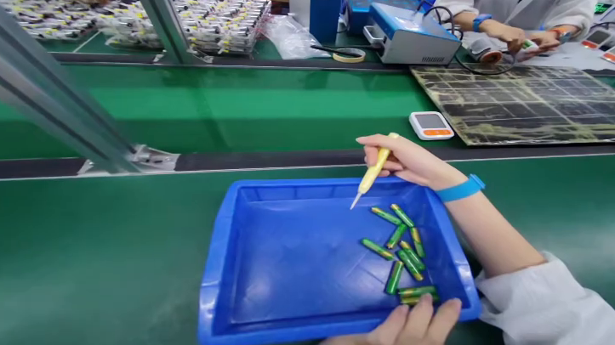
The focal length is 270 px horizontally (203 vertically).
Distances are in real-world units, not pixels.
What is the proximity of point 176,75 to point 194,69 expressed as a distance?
0.066 meters

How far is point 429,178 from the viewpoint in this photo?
1.030 feet

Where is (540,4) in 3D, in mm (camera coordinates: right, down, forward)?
(804, -755, 693)

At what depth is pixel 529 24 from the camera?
2.551ft

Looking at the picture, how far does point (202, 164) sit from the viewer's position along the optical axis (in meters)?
0.443

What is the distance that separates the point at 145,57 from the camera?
61.9 cm

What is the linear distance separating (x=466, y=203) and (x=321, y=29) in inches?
24.93

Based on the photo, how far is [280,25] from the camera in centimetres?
61.9

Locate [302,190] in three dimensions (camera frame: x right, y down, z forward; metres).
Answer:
(-0.005, 0.028, 0.374)

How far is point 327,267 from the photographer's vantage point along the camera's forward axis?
0.356m

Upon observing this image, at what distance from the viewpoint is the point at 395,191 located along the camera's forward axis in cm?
39.7

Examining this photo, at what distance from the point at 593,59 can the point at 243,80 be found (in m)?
1.131

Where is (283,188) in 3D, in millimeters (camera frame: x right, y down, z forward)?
(-28, 23, 347)

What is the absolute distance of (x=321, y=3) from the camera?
541 mm

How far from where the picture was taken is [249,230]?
0.383m

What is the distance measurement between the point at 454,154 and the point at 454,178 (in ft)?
0.578
